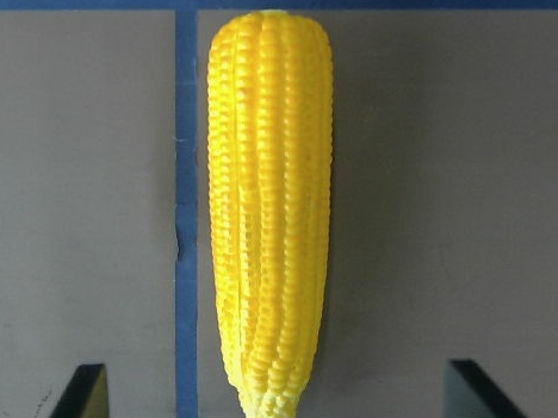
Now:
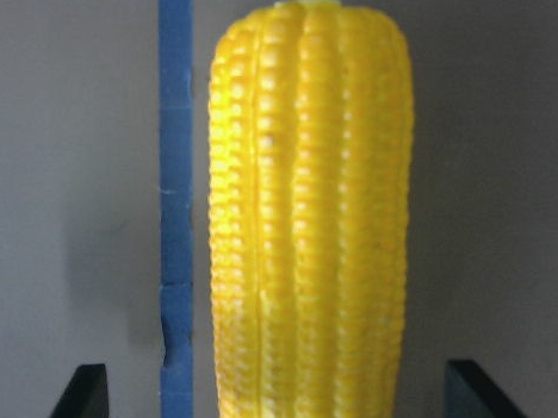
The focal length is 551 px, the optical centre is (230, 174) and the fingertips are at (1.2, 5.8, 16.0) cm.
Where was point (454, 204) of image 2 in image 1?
[371, 146]
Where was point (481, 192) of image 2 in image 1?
[388, 138]
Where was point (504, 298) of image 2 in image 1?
[409, 211]
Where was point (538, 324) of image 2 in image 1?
[433, 230]
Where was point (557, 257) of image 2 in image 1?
[443, 184]
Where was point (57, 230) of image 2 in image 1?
[106, 167]
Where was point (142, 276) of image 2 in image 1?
[163, 198]
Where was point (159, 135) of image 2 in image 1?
[175, 102]
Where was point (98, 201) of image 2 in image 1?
[134, 147]
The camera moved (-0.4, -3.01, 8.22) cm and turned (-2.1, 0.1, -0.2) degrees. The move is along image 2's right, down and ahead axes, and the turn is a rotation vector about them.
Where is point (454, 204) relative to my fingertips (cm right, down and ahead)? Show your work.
Same point in image 1: (371, 146)
Lens distortion: small
Without the rotation = (371, 146) rotated by (2.1, -0.1, 0.2) degrees = (370, 126)
Shift in x = 370 − 454 = -84 px
Pixels from centre = 370 − 230 = 140 px
Depth = (focal length × move right − pixels from centre × move ahead) / shift = (551 × (-0.4) − 140 × 8.22) / (-84) = (-220.4 − 1150.8) / (-84) = -1371.2 / (-84) = 16.3 cm
Right of the camera = (x − centre x) × depth / focal length = (454 − 230) × 16.3 / 551 = 6.6 cm
Down from the camera = (y − centre y) × depth / focal length = (204 − 174) × 16.3 / 551 = 0.9 cm
Offset = (right, down, depth) − fingertips = (6.6, 0.9, 16.3) − (1.2, 5.8, 16.0) = (5.4, -4.9, 0.3) cm
Is that point where the fingertips would close? no
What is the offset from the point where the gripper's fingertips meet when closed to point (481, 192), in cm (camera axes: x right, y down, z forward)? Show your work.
Same point in image 1: (388, 138)
Lens distortion: small
Without the rotation = (388, 138) rotated by (2.1, -0.1, 0.2) degrees = (388, 118)
Shift in x = 388 − 481 = -93 px
Pixels from centre = 388 − 230 = 158 px
Depth = (focal length × move right − pixels from centre × move ahead) / shift = (551 × (-0.4) − 158 × 8.22) / (-93) = (-220.4 − 1298.76) / (-93) = -1519.16 / (-93) = 16.3 cm
Right of the camera = (x − centre x) × depth / focal length = (481 − 230) × 16.3 / 551 = 7.4 cm
Down from the camera = (y − centre y) × depth / focal length = (192 − 174) × 16.3 / 551 = 0.5 cm
Offset = (right, down, depth) − fingertips = (7.4, 0.5, 16.3) − (1.2, 5.8, 16.0) = (6.2, -5.3, 0.3) cm
Is that point where the fingertips would close? no
